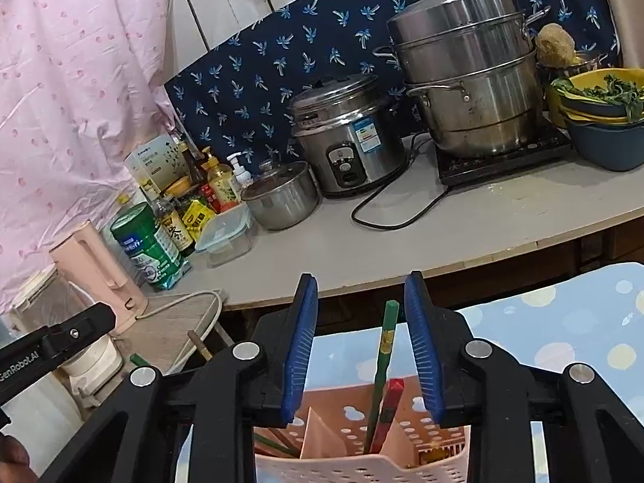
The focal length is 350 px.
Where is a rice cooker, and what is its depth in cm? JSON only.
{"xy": [344, 129], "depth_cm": 75.8}
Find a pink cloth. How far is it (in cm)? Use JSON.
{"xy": [85, 25], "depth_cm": 70.0}
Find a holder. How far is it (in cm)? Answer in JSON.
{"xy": [331, 471], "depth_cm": 19.4}
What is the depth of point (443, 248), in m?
0.54
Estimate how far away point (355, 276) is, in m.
0.56
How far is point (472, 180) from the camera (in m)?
0.66
